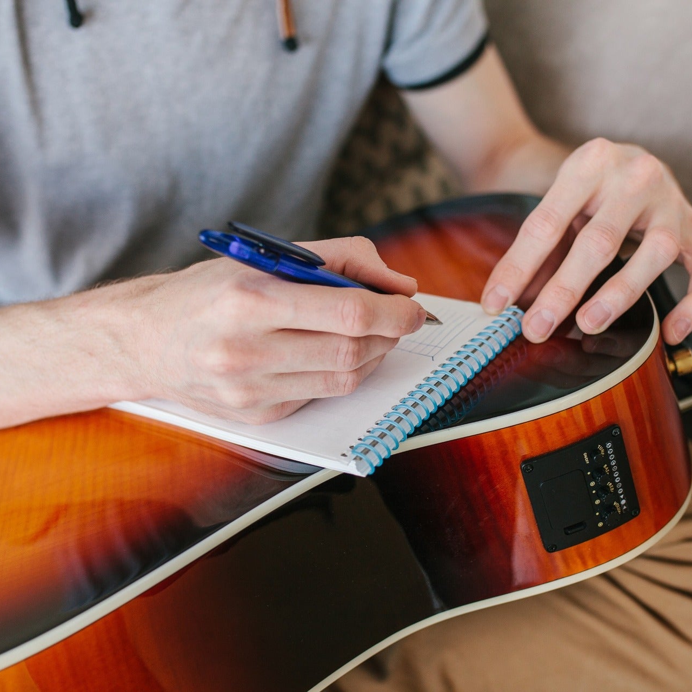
wondering how long the spiral notebook near (374,399) is
a: 215 millimeters b: 327 millimeters c: 141 millimeters
a
Looking at the picture, what's the actual width of the pen clip near (275,244) in mm?
6 millimeters
Please tell me how long the pen clip near (275,244) is.
a: 46 millimeters b: 85 millimeters c: 25 millimeters
a
What depth would a depth sensor at the camera report for the blue spiral binding near (436,390)?
a: 714 millimeters b: 454 millimeters
b
which one is more distant the spiral notebook near (374,399) or the blue ballpoint pen near (279,258)
a: the blue ballpoint pen b: the spiral notebook
b
